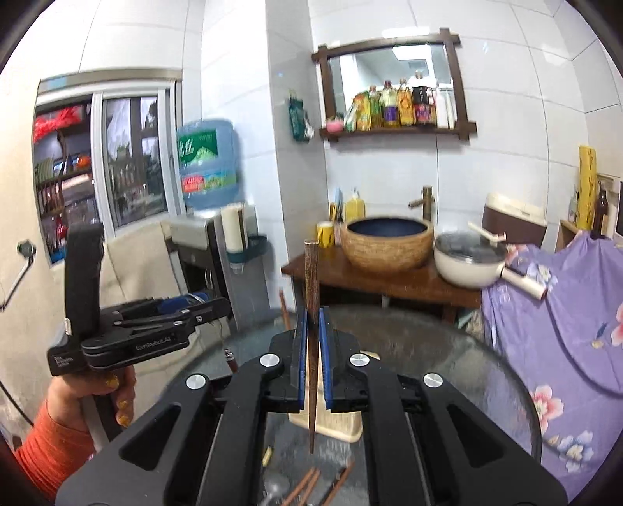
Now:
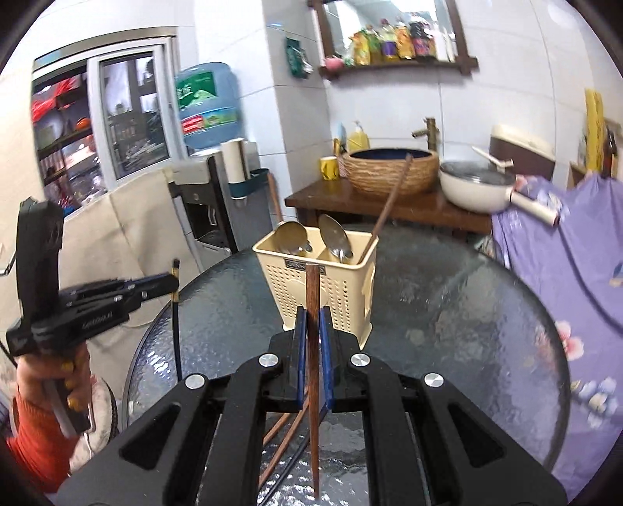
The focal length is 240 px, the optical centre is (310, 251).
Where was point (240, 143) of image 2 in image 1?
[240, 212]
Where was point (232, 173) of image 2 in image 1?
[231, 242]
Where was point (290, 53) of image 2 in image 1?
[293, 115]
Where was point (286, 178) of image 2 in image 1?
[283, 247]
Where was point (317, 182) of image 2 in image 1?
[313, 250]
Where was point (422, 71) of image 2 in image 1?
[421, 137]
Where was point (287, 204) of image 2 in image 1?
[283, 273]
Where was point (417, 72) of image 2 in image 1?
[416, 138]
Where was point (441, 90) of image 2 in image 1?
[439, 156]
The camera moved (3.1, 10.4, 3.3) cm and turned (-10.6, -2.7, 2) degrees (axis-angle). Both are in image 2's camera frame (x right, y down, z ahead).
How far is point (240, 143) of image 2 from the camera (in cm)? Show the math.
Match in image 1: (240, 212)
Lens distortion: too large to triangulate
Depth ≈ 80.5 cm
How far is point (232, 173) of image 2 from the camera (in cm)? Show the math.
Match in image 1: (231, 242)
Lens distortion: too large to triangulate
Depth ≈ 85.4 cm
